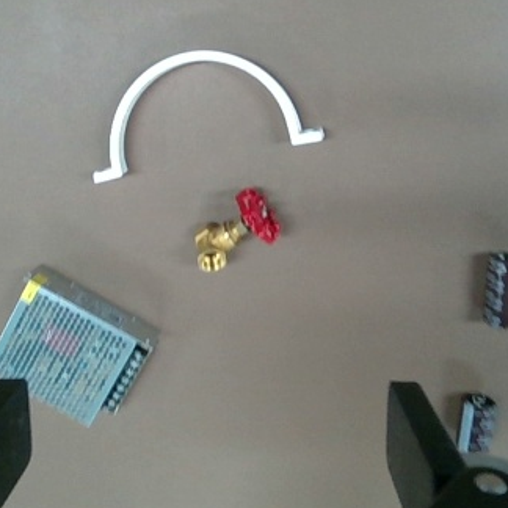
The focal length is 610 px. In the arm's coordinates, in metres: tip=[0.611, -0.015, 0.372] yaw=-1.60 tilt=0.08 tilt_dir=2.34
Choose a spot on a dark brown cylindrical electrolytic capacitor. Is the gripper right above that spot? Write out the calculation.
Dark brown cylindrical electrolytic capacitor: at (504, 268)
Spot straight below the gripper: (258, 196)
Error right in the picture ≈ 0.206 m
Error up in the picture ≈ -0.064 m
Picture right, in the arm's axes = (cos(yaw), sin(yaw)) = (cos(-1.60), sin(-1.60)) = (-0.029, -1.000)
Picture up, in the arm's axes = (-sin(yaw), cos(yaw)) = (1.000, -0.029)
Move = error right × picture right + error up × picture up = 0.206 × (-0.029, -1.000) + (-0.064) × (1.000, -0.029) = (-0.070, -0.204) m
Goal = tip + move = (0.611, -0.015) + (-0.070, -0.204) = (0.541, -0.219) m
Length of the move = √((-0.070)² + (-0.204)²) = 0.216 m
Lined up (within 0.02 m)? 0.216 ≥ 0.02, so no
